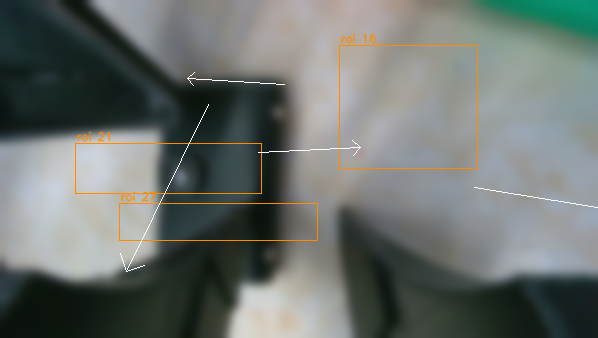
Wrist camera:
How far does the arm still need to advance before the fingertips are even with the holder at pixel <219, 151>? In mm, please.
around 32 mm
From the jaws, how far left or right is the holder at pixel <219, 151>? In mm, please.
39 mm left
